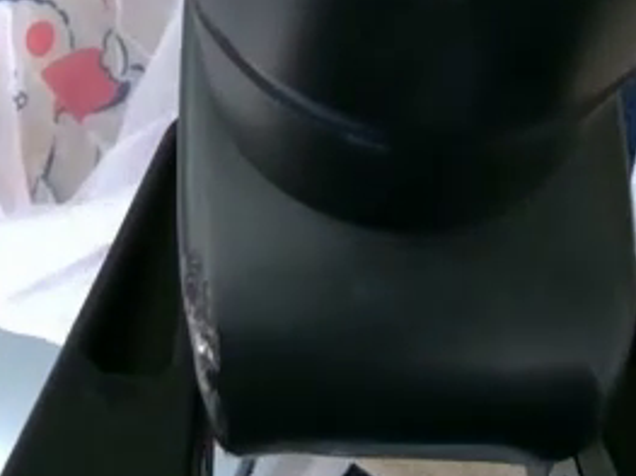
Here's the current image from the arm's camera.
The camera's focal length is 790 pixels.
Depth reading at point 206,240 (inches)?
2.7 inches
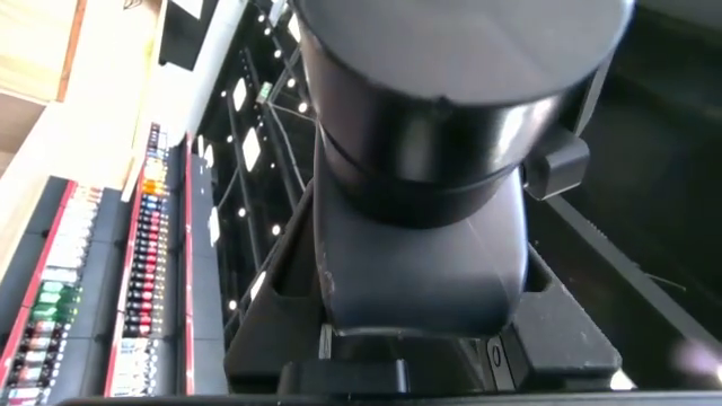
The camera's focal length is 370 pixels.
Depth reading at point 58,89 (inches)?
32.1 inches
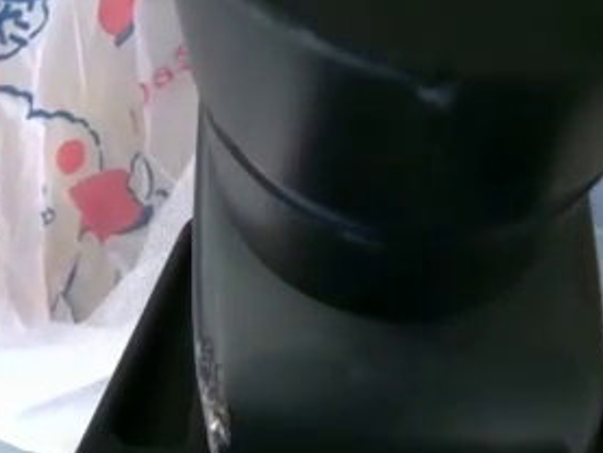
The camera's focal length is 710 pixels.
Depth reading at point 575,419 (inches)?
2.6 inches
